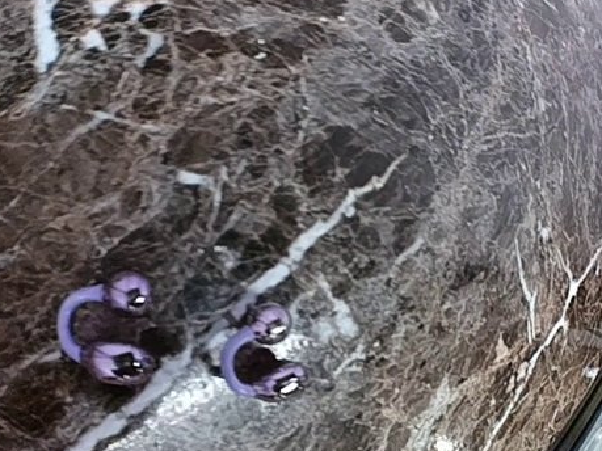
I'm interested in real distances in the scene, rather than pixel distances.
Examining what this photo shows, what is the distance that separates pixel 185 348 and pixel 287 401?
0.04 m

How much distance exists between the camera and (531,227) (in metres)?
0.24

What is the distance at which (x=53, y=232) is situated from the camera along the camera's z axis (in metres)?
0.10

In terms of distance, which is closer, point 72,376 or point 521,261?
point 72,376

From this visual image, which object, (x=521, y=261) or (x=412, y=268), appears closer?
(x=412, y=268)

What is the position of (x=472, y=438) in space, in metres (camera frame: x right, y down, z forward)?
(0.091, 0.114, 0.210)

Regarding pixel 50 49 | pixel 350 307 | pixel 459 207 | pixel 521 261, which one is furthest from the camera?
pixel 521 261

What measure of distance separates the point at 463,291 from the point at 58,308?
16.8cm

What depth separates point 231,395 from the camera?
0.13 metres

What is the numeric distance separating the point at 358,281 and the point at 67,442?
0.11 meters

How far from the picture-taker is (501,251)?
8.53 inches

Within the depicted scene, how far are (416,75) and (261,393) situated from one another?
13.8 cm

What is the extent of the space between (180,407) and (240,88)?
0.10m

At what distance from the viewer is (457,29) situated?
0.20m

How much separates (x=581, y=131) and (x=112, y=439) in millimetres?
343

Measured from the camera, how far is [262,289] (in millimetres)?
139

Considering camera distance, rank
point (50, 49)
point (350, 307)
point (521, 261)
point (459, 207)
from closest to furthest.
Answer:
point (50, 49)
point (350, 307)
point (459, 207)
point (521, 261)

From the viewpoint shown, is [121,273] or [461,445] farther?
[461,445]

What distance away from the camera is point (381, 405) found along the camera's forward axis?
0.17m

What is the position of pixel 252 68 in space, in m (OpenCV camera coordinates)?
(-0.016, -0.049, 0.136)

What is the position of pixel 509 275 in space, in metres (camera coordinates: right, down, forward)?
(0.111, 0.027, 0.222)

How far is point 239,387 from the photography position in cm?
12.2

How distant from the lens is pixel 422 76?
18.0 cm
